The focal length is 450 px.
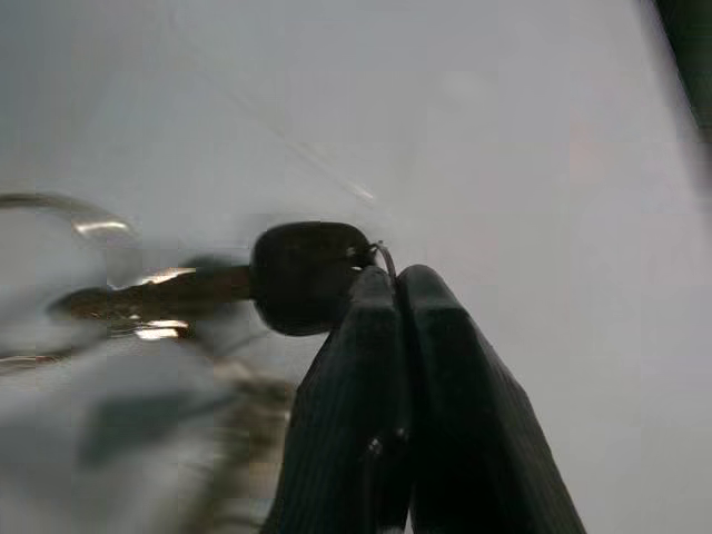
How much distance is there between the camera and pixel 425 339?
0.069 meters

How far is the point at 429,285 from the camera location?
0.085m

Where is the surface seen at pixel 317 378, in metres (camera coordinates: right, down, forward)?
(-0.005, 0.017, 0.066)

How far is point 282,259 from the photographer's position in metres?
0.121

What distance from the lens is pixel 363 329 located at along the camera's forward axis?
0.228 ft

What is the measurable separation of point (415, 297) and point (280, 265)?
0.171 feet

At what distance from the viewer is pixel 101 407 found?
10.4 cm

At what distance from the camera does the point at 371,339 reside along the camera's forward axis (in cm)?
6.8

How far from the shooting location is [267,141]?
133mm

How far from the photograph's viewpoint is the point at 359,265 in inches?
5.14

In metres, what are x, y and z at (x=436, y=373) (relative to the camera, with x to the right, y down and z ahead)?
(0.012, 0.016, 0.064)

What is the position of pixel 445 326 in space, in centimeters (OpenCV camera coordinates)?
(1.4, 1.0, 7.1)

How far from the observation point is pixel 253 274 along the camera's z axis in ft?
0.393

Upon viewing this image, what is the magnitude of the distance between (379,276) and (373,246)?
0.131ft
